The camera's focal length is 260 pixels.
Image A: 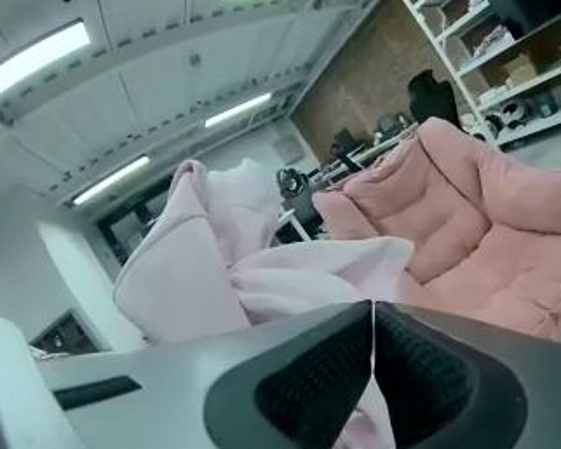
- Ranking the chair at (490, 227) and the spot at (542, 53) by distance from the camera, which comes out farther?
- the spot at (542, 53)
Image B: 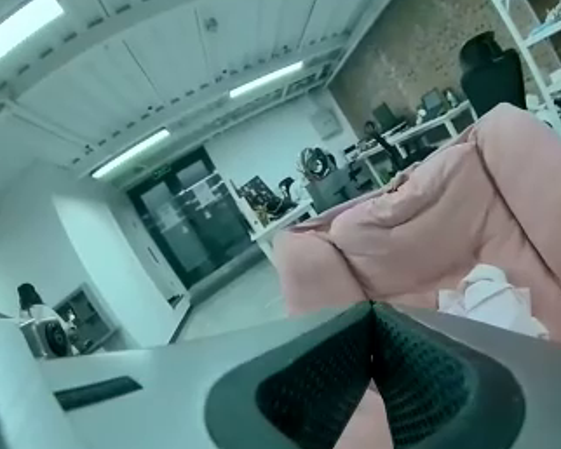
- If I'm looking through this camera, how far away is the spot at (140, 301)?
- That's 4.11 m.
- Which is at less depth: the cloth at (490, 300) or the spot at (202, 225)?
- It looks like the cloth at (490, 300) is nearer.
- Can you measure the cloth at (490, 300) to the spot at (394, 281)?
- roughly 0.19 m
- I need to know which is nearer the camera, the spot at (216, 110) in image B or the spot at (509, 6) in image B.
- Should be the spot at (509, 6) in image B.
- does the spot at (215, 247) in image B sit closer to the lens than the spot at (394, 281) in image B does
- No
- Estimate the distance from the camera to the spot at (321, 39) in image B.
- 3.82 m.
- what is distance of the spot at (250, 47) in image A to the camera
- Roughly 3.29 m.
